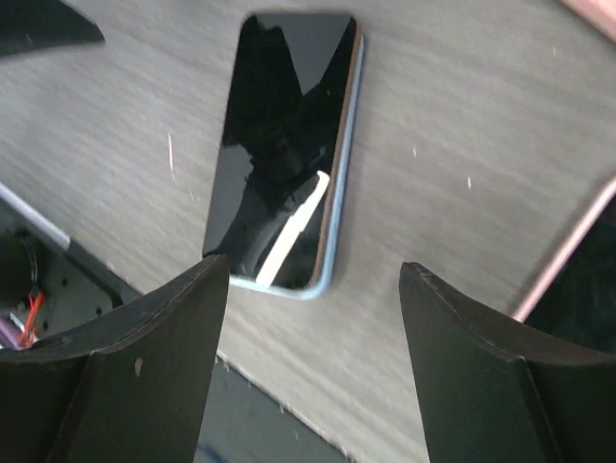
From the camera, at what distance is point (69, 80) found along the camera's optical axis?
0.335 meters

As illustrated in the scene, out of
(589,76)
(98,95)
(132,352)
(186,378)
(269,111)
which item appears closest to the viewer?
(132,352)

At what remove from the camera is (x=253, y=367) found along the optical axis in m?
0.274

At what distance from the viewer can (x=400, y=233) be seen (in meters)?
0.238

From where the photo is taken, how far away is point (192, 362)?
0.113m

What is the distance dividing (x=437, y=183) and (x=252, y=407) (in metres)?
0.181

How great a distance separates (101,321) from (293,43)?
0.202 meters

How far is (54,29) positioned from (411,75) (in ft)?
0.638

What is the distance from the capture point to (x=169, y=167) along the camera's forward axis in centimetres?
29.8

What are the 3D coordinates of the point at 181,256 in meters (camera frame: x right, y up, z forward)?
(-0.087, -0.017, 0.294)

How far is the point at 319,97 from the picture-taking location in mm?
238

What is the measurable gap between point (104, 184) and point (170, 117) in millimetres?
75

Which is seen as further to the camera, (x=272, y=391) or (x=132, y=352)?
(x=272, y=391)

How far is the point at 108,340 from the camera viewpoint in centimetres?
7.8

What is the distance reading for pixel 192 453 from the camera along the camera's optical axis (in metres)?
0.117

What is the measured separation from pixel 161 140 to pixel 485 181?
21.7cm

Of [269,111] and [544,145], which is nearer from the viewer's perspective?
[544,145]

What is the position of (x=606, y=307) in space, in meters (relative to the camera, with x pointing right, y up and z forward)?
(0.138, -0.035, 0.191)

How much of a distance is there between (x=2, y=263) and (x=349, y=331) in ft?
0.825

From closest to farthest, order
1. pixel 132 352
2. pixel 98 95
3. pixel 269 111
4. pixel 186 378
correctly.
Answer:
pixel 132 352, pixel 186 378, pixel 269 111, pixel 98 95

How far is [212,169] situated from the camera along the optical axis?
0.285 metres

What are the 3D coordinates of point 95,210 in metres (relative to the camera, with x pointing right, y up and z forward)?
(-0.161, 0.016, 0.324)
